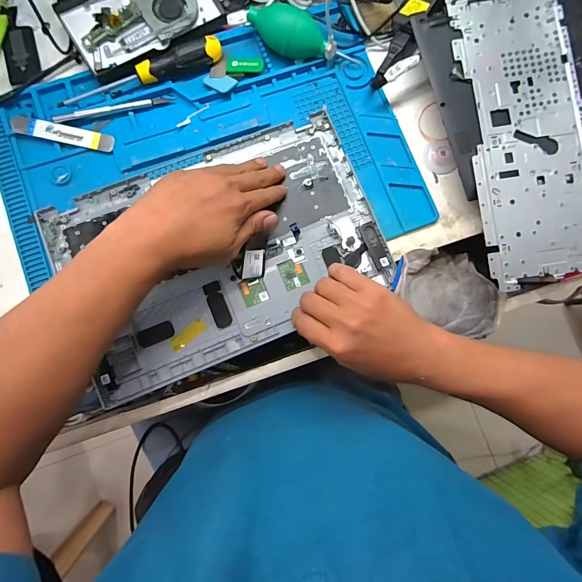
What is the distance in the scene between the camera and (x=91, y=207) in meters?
0.39

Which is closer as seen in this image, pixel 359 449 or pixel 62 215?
pixel 359 449

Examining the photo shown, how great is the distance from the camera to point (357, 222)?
0.40 meters

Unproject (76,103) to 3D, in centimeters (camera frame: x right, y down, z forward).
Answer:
(-25.6, -22.3, 39.2)

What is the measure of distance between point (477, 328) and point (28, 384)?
45.7cm

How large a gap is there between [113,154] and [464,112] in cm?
41.8

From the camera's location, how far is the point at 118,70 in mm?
389

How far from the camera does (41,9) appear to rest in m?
0.40

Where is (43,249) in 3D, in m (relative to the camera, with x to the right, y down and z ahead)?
(-0.282, -0.048, 0.380)

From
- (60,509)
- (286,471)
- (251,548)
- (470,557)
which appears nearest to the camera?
(470,557)

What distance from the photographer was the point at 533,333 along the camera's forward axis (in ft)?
4.41

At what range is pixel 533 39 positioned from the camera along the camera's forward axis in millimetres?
389

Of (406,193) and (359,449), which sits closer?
(359,449)

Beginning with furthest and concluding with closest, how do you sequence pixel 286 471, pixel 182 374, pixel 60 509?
pixel 60 509 → pixel 182 374 → pixel 286 471

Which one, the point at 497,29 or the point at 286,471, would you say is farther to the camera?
the point at 497,29

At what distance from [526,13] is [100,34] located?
1.663 ft

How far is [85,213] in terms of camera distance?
0.39 meters

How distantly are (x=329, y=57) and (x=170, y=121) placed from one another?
8.32 inches

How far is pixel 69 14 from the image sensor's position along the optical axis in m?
0.39

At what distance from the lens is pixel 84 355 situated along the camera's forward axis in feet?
0.89

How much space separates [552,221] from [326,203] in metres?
0.26

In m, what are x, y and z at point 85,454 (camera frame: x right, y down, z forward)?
(-0.657, 0.520, 1.087)

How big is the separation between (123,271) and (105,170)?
0.637ft
